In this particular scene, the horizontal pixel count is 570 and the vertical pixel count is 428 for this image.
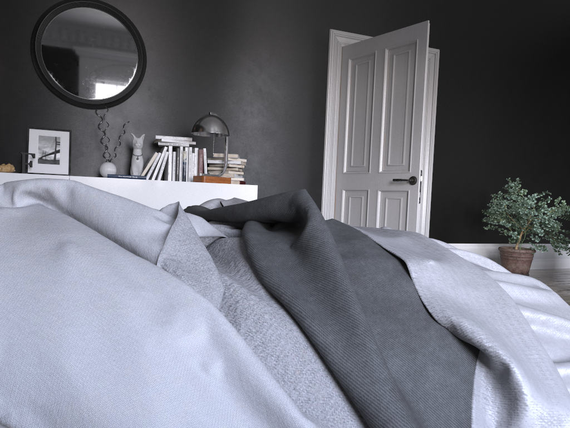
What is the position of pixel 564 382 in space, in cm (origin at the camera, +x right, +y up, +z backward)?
(51, -29, -91)

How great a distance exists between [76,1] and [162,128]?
1.23 metres

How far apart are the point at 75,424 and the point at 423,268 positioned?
2.25ft

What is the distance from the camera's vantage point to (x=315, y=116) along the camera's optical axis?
16.7ft

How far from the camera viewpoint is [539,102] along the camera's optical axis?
6237 mm

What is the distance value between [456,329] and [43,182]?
0.90 m

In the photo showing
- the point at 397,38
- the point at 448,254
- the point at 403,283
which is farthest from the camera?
the point at 397,38

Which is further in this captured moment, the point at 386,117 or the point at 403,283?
the point at 386,117

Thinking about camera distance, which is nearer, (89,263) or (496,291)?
(89,263)

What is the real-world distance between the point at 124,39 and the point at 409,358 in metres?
4.24

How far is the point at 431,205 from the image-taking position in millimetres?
5714

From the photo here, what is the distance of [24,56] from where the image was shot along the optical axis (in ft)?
13.3

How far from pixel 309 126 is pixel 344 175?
62 centimetres

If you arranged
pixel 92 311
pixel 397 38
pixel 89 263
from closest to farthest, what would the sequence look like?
pixel 92 311
pixel 89 263
pixel 397 38

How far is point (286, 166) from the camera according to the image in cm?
500

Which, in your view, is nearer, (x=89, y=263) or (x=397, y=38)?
(x=89, y=263)

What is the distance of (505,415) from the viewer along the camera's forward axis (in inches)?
32.5

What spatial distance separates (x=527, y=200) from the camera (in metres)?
5.09

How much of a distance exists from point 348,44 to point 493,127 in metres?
2.16

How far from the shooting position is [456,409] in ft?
2.69

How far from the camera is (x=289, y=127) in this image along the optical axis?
4.98 meters

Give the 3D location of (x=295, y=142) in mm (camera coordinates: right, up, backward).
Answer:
(105, 827, -5017)

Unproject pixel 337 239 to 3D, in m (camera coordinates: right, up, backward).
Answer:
(0.12, -0.04, -1.14)
